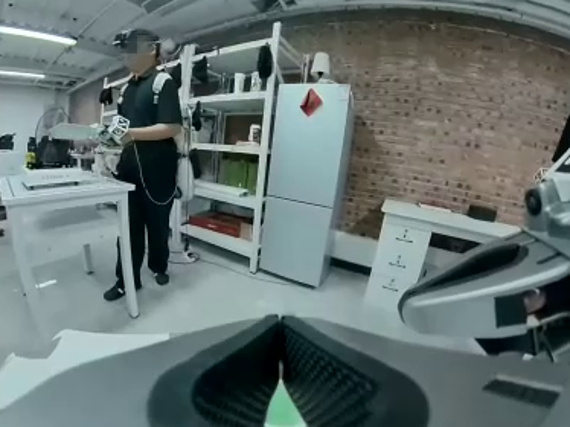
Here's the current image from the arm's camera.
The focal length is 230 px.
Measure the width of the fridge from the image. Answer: Width-wise, the fridge comes in at 54 centimeters.
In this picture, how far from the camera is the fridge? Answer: The fridge appears at a camera distance of 149 centimeters.
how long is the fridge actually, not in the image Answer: The physical length of the fridge comes to roughly 144 centimeters.
